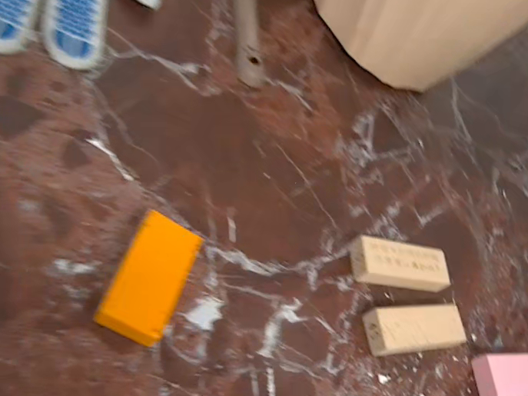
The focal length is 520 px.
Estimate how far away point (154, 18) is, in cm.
32.4
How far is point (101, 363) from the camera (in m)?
0.23
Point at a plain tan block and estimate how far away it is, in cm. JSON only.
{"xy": [393, 264], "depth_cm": 34.1}
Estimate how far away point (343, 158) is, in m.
0.37
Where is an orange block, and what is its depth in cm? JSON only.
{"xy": [137, 308], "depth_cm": 23.7}
